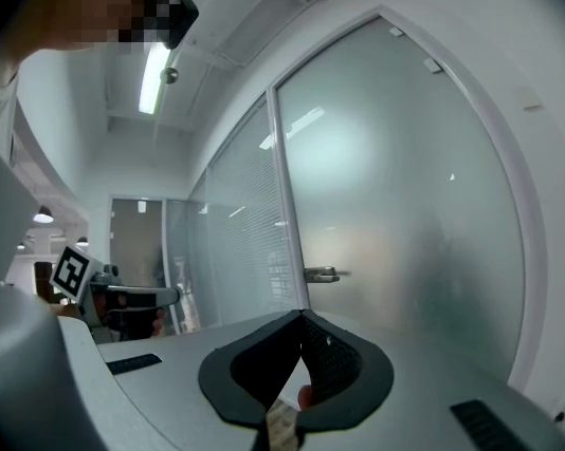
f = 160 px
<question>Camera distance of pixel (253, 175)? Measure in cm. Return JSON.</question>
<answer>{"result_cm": 102.7}</answer>
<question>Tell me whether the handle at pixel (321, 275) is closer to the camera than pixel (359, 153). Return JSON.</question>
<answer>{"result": false}</answer>
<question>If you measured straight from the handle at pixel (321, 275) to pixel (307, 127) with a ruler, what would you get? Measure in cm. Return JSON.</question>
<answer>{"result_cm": 72.8}</answer>
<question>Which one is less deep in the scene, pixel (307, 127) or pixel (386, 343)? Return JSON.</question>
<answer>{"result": "pixel (386, 343)"}</answer>
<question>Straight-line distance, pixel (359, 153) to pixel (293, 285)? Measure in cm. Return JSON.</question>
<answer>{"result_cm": 65.5}</answer>
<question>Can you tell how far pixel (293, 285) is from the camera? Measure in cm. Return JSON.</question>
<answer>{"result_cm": 74.6}</answer>
